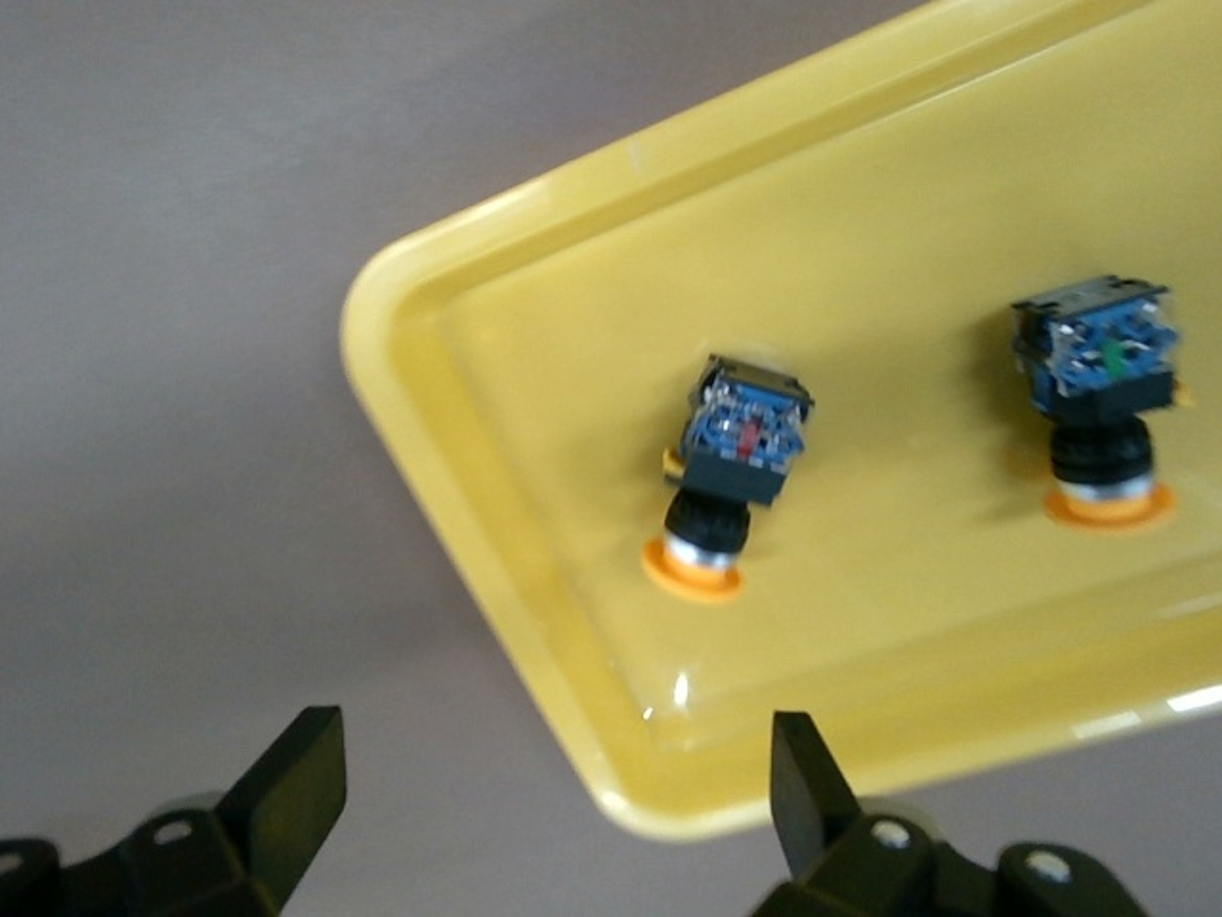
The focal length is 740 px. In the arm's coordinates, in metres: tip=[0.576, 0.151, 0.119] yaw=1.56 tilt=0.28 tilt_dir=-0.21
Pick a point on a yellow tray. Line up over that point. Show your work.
Yellow tray: pixel (842, 220)
Where the gripper would land: (602, 493)
Gap right in the picture ≈ 0.078 m
Gap up in the picture ≈ 0.099 m
Picture right, in the arm's axes = (cos(yaw), sin(yaw)) = (cos(1.56), sin(1.56)) = (0.011, 1.000)
Picture up, in the arm's axes = (-sin(yaw), cos(yaw)) = (-1.000, 0.011)
Move = gap right * picture right + gap up * picture up = 0.078 * (0.011, 1.000) + 0.099 * (-1.000, 0.011) = (-0.098, 0.079) m
Goal = tip + move = (0.576, 0.151) + (-0.098, 0.079) = (0.478, 0.230) m
Distance to move = sqrt((-0.098)^2 + 0.079^2) = 0.126 m
Lined up to begin with (within 0.02 m)? 0.126 >= 0.02, so no
